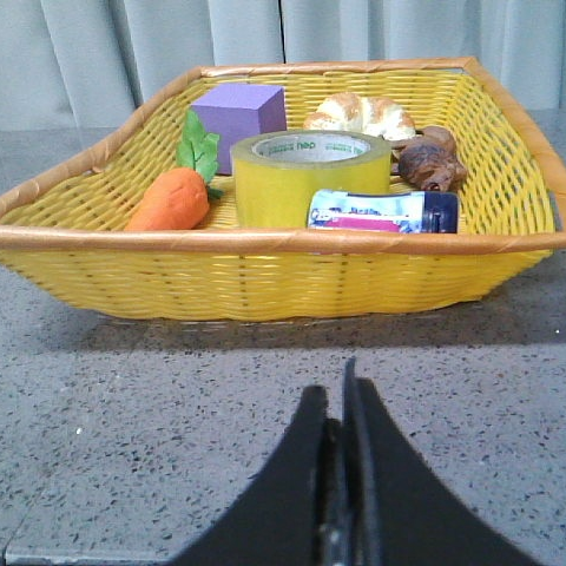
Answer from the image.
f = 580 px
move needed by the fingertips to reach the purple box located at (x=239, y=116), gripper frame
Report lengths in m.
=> Roughly 0.077 metres to the left, 0.022 metres up and 0.381 metres forward.
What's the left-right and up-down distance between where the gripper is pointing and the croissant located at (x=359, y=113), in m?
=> Jog 0.019 metres to the right and 0.022 metres up.
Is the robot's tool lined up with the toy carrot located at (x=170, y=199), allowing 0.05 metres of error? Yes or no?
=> no
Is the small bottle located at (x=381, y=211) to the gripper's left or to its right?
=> Pretty sure it's right.
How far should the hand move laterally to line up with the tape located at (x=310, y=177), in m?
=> 0.016 metres to the left.
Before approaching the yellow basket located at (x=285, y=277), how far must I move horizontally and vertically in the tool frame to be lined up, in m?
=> Aligning the claw with the yellow basket located at (x=285, y=277) in the gripper's frame takes 0.024 metres to the left and 0.025 metres down.
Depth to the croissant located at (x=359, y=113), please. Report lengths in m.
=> It's about 0.487 metres away.
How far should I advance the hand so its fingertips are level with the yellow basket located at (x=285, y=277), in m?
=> That'd be 0.148 metres.
